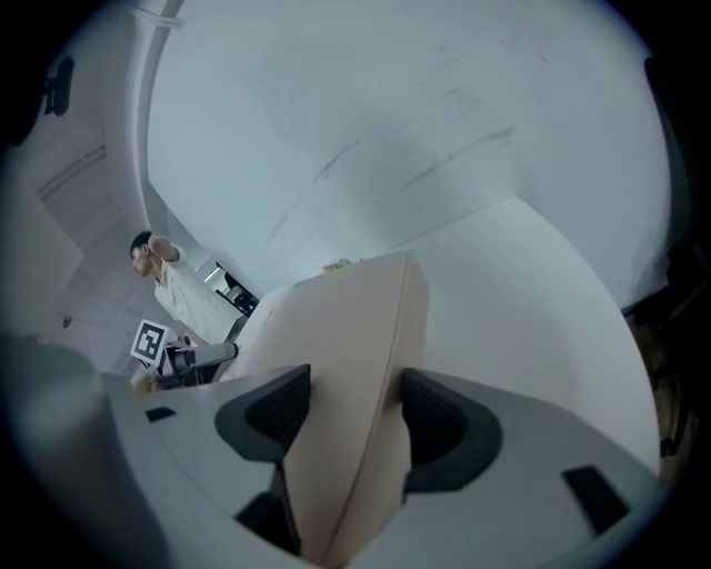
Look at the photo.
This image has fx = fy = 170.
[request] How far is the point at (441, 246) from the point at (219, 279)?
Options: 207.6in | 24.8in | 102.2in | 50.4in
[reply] 207.6in
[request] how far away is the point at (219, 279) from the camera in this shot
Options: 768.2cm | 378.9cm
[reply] 378.9cm
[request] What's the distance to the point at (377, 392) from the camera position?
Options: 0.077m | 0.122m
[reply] 0.077m
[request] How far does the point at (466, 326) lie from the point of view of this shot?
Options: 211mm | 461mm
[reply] 211mm
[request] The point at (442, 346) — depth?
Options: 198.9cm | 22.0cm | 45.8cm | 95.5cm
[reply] 22.0cm
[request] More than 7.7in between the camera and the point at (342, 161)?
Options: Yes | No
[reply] Yes
